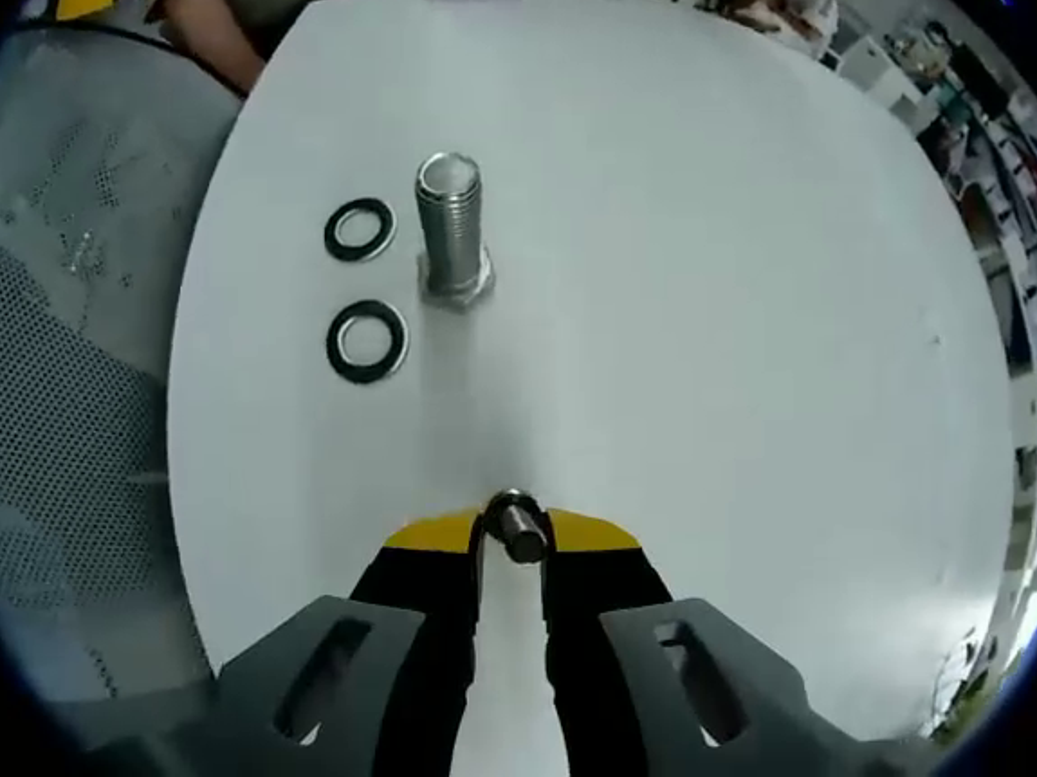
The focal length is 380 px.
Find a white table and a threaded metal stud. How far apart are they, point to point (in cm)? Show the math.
White table: at (704, 271), depth ≈ 17.4 cm
Threaded metal stud: at (451, 246), depth ≈ 12.1 cm
Difference across the image ≈ 12.2 cm
Depth difference = 17.4 − 12.1 = 5.3 cm
Distance = √(difference across the image² + depth difference²) = √(12.2² + 5.3²) = 13.3 cm
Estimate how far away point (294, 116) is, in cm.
19.8
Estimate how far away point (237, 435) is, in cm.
13.9
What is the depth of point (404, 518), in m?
0.134
